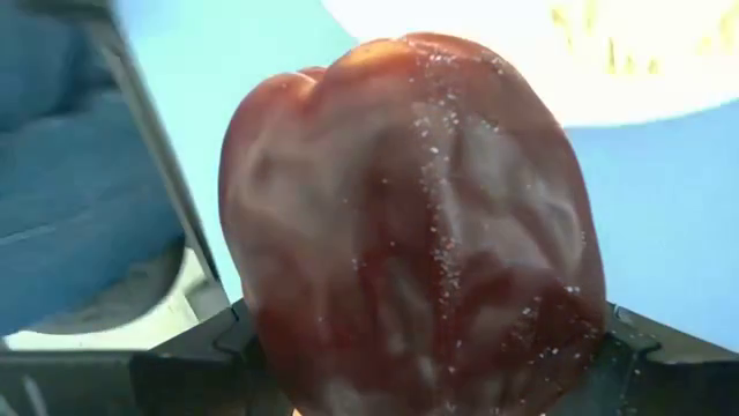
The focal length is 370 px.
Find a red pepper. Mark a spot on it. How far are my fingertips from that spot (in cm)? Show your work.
Where the fingertips would meet: at (408, 272), depth ≈ 10.9 cm
Red pepper: at (417, 231), depth ≈ 6.1 cm
Forward = object depth − fingertip depth = 6.1 − 10.9 = -4.8 cm
Right of the fingertips ≈ -0.3 cm
Down from the fingertips ≈ -1.5 cm
Total distance = √(forward² + right² + down²) = √((-4.8)² + (-0.3)² + (-1.5)²) = 5.0 cm
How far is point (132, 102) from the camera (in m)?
0.26
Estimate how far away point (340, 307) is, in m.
0.06
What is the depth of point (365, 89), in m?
0.06
